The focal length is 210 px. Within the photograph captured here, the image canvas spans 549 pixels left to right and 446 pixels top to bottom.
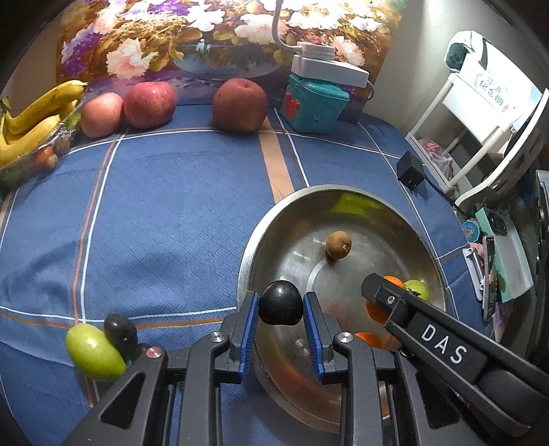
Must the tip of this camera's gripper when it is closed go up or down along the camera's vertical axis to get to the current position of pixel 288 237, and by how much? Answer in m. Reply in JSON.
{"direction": "up", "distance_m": 0.039}

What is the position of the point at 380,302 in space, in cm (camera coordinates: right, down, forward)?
(6.4, 3.8, 11.7)

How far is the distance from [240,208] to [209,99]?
0.735 ft

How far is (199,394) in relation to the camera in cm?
4.6

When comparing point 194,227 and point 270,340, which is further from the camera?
point 194,227

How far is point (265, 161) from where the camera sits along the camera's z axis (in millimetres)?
239

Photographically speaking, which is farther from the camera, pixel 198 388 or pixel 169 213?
pixel 169 213

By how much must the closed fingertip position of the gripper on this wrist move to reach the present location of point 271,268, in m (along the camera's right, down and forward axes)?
(-0.005, -0.012, 0.042)

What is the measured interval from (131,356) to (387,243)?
28.1 centimetres

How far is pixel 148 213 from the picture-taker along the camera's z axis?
170 millimetres

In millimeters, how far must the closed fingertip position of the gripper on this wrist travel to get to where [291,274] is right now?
55

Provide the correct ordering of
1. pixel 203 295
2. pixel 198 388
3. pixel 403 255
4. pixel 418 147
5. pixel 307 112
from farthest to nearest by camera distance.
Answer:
pixel 418 147 > pixel 307 112 > pixel 403 255 > pixel 203 295 > pixel 198 388

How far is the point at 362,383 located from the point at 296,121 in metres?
0.321

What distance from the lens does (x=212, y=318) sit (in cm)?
14.8

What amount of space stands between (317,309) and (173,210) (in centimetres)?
15.5

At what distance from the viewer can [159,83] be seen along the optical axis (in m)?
0.190

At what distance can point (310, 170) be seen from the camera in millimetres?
254

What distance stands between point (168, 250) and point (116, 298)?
0.064 meters

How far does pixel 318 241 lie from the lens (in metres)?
0.208

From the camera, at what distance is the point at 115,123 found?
0.191 m

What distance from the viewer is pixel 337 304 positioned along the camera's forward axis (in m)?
0.184

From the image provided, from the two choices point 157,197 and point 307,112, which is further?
point 307,112

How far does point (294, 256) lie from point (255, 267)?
0.178ft

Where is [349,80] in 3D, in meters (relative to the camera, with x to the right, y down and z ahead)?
(0.107, -0.242, 0.234)

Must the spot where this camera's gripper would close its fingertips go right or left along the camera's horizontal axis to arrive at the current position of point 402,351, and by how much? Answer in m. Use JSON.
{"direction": "right", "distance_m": 0.050}

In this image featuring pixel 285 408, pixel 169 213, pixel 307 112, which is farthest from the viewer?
pixel 307 112

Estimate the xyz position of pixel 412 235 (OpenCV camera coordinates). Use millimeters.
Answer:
(163, -7, 217)
